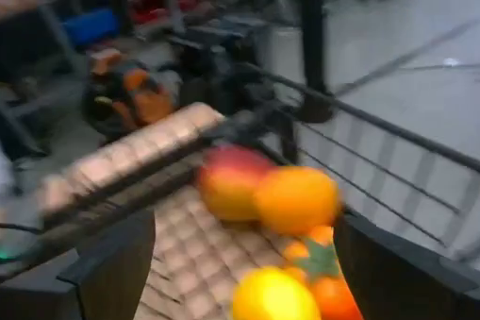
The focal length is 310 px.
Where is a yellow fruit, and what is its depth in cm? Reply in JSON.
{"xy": [274, 302], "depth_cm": 16.4}
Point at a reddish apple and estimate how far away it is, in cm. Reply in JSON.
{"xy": [232, 179], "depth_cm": 29.1}
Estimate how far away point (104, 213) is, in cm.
37.1
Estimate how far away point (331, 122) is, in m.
1.78
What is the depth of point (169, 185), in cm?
38.9
